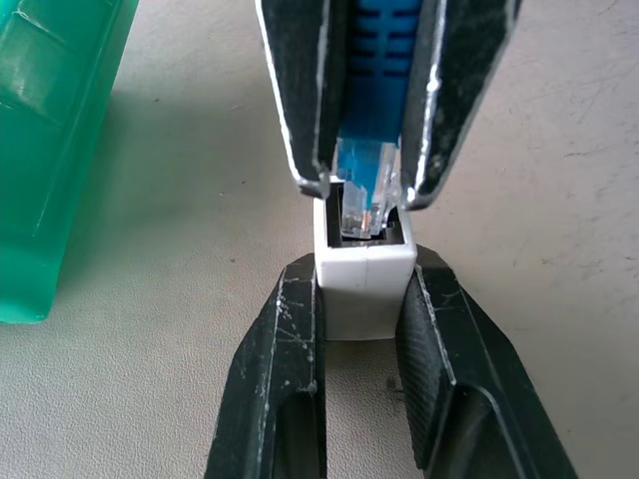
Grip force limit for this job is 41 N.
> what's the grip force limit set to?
The grip force limit is 41 N.
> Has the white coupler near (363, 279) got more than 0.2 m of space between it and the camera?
no
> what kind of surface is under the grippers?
a plain greyish tabletop
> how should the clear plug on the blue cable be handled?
Hold it by its sides and keep it straight, without crushing the clear plastic or bending the cable.
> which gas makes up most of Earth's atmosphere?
nitrogen
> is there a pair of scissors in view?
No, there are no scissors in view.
